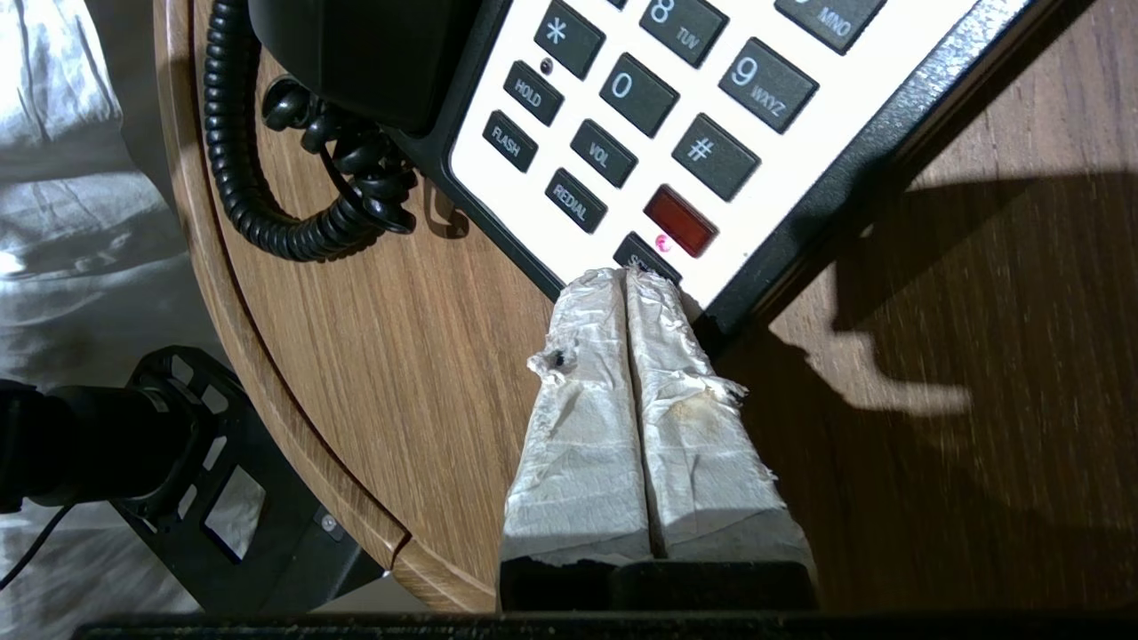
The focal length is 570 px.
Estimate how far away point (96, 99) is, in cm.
36.9
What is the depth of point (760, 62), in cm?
9.7
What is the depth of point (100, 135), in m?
0.39
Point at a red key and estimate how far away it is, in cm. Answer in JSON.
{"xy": [680, 219], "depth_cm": 11.4}
